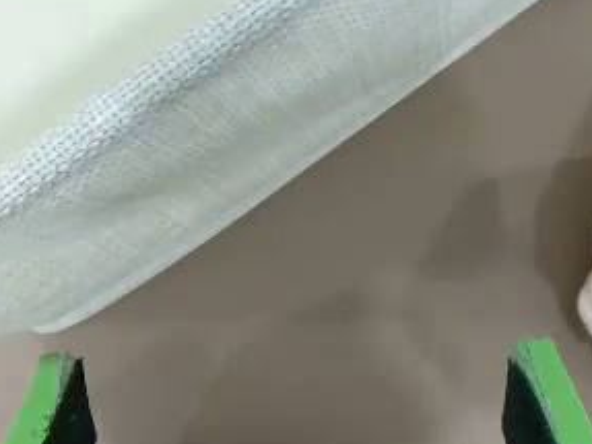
Need depth of pixel x=116, y=199 from the camera. Roughly is fine.
~145 mm
Pixel x=265, y=168 closer than 300 mm to the lens? (yes/no)
yes
What depth does the camera see pixel x=42, y=331 at? Roughly is fine.
~240 mm
Need to know the nearer one: pixel x=50, y=244 or pixel x=104, y=255.
pixel x=50, y=244
What distance separates pixel x=407, y=3 from the camera? Roughly is fine.
~142 mm
How far from pixel x=50, y=275 is pixel x=104, y=255? Roughly is fine.
~16 mm
What distance separates pixel x=50, y=275 from the camera? Roughly is fine.
~164 mm
What is the true 3D distance from pixel x=116, y=199 to pixel x=42, y=331? Roughly is fine.
~114 mm
